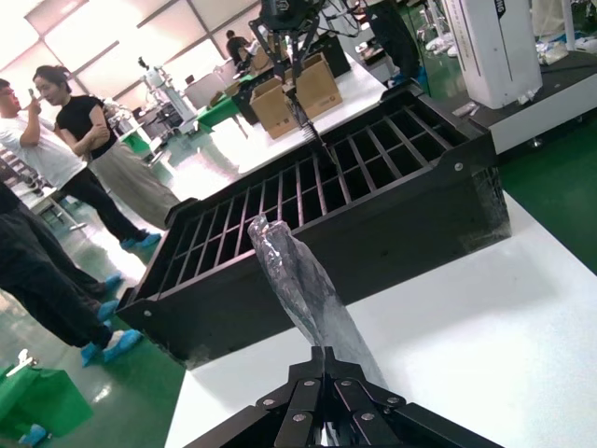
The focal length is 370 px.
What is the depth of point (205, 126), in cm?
301.7
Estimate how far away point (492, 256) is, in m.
0.491
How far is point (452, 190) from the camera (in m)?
0.457
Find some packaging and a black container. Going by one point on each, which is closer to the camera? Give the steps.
Packaging: at (318, 93), depth ≈ 132.4 cm
Black container: at (411, 201), depth ≈ 46.3 cm
Comparison: 46.3 < 132.4
Answer: black container
